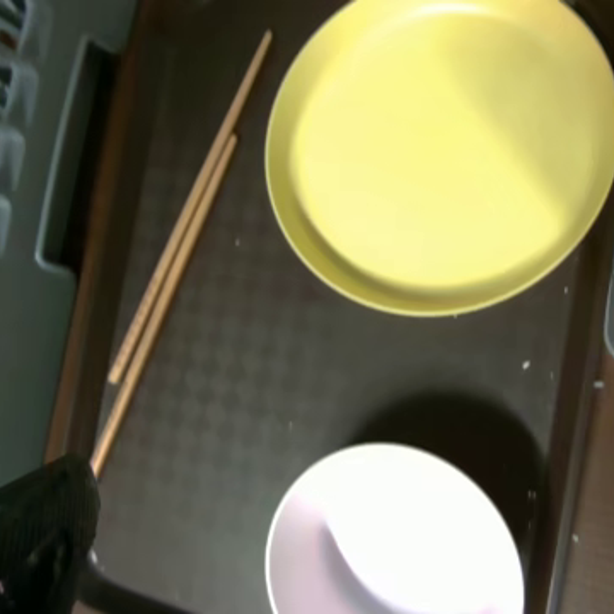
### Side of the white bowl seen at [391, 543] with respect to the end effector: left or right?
right

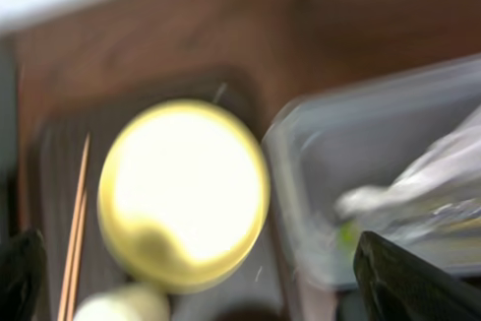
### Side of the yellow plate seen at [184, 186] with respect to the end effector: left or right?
left

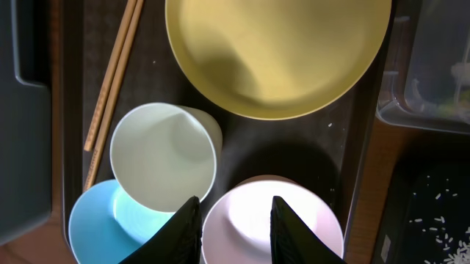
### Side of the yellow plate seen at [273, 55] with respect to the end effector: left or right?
right

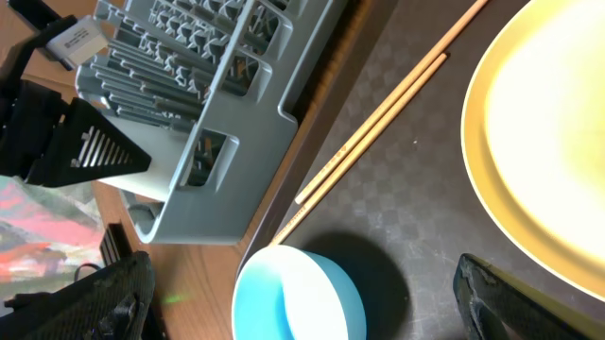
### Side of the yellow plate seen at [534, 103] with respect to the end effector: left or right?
right

